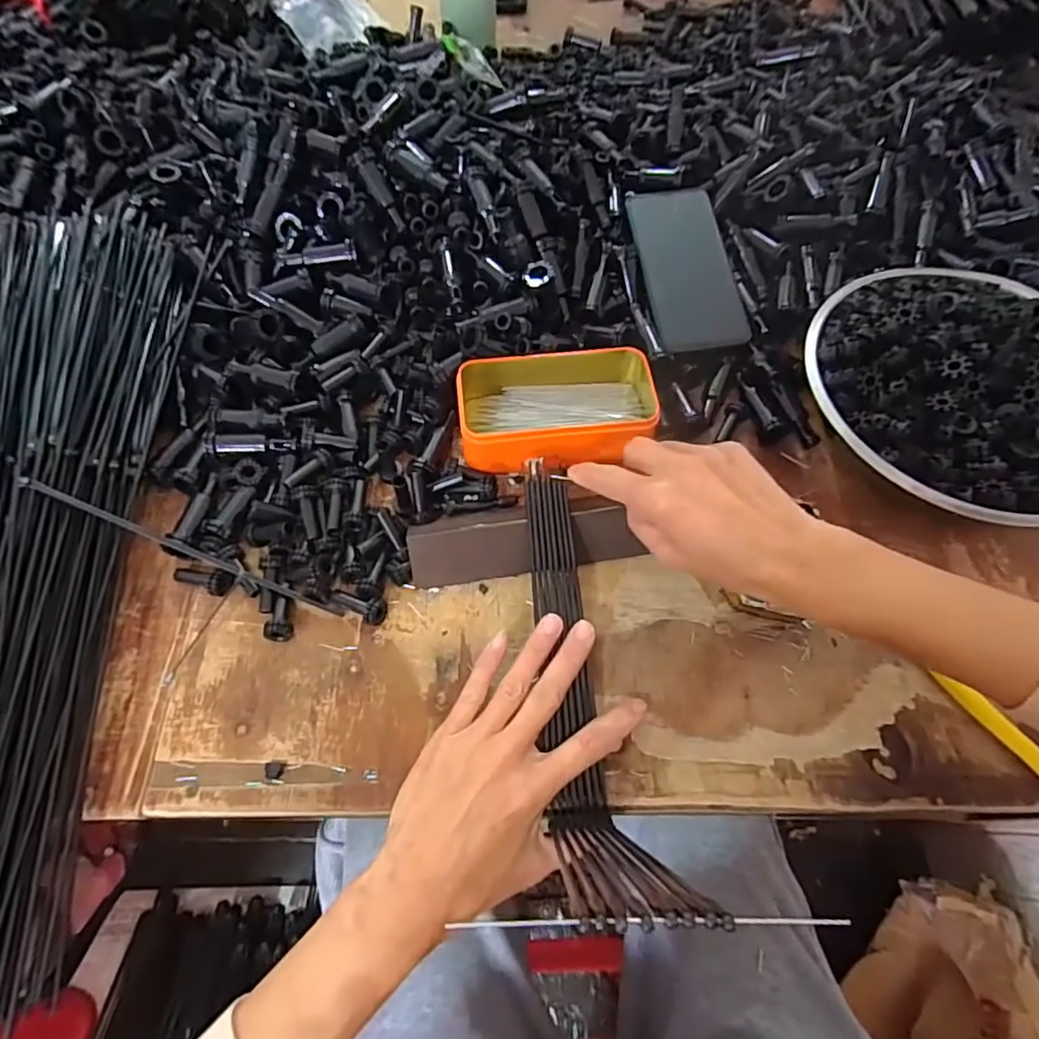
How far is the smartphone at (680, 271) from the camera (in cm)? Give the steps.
Opposite edges: (666, 192), (708, 350)
Physical span across the line of sight ≈ 13.7 cm
Span in pixels = √((708 − 666)² + (350 − 192)²) = 163 px
Focal length ≈ 600 px
Depth = focal length × physical span / span in pixels = 600 × 13.7 / 163 = 50.4 cm
